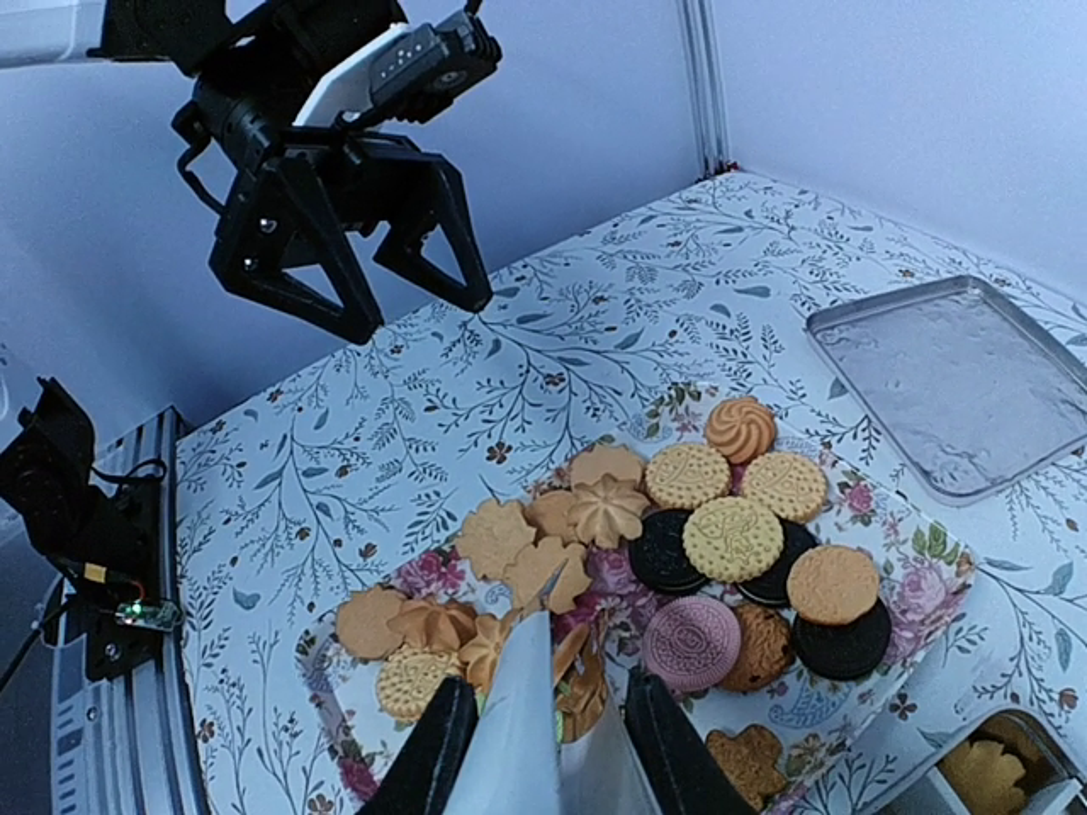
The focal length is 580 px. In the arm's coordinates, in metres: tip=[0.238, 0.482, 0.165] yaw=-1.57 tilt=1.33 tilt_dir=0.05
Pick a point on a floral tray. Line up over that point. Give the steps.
Floral tray: at (817, 717)
Spot straight below the gripper: (553, 700)
Error right in the picture ≈ 0.081 m
Error up in the picture ≈ 0.032 m, after correcting for the viewing angle (in raw pixels, the point is below the landing spot)
Picture right, in the arm's axes = (cos(yaw), sin(yaw)) = (cos(-1.57), sin(-1.57)) = (0.001, -1.000)
Picture up, in the arm's axes = (-sin(yaw), cos(yaw)) = (1.000, 0.001)
Move = error right * picture right + error up * picture up = 0.081 * (0.001, -1.000) + 0.032 * (1.000, 0.001) = (0.032, -0.081) m
Target = tip + move = (0.238, 0.482) + (0.032, -0.081) = (0.270, 0.401) m
Distance to move = sqrt(0.032^2 + (-0.081)^2) = 0.087 m
Lined up to begin with (within 0.02 m)? 0.087 >= 0.02, so no
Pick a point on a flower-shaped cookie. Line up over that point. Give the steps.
Flower-shaped cookie: at (605, 513)
Spot straight below the gripper: (553, 700)
Error right in the picture ≈ 0.001 m
Error up in the picture ≈ 0.144 m
Picture right, in the arm's axes = (cos(yaw), sin(yaw)) = (cos(-1.57), sin(-1.57)) = (0.001, -1.000)
Picture up, in the arm's axes = (-sin(yaw), cos(yaw)) = (1.000, 0.001)
Move = error right * picture right + error up * picture up = 0.001 * (0.001, -1.000) + 0.144 * (1.000, 0.001) = (0.144, -0.001) m
Target = tip + move = (0.238, 0.482) + (0.144, -0.001) = (0.382, 0.481) m
Distance to move = sqrt(0.144^2 + (-0.001)^2) = 0.144 m
Lined up to begin with (within 0.02 m)? 0.144 >= 0.02, so no
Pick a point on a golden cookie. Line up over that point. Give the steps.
Golden cookie: at (734, 539)
Spot straight below the gripper: (553, 700)
Error right in the picture ≈ 0.060 m
Error up in the picture ≈ 0.118 m
Picture right, in the arm's axes = (cos(yaw), sin(yaw)) = (cos(-1.57), sin(-1.57)) = (0.001, -1.000)
Picture up, in the arm's axes = (-sin(yaw), cos(yaw)) = (1.000, 0.001)
Move = error right * picture right + error up * picture up = 0.060 * (0.001, -1.000) + 0.118 * (1.000, 0.001) = (0.118, -0.060) m
Target = tip + move = (0.238, 0.482) + (0.118, -0.060) = (0.356, 0.422) m
Distance to move = sqrt(0.118^2 + (-0.060)^2) = 0.132 m
Lined up to begin with (within 0.02 m)? 0.132 >= 0.02, so no
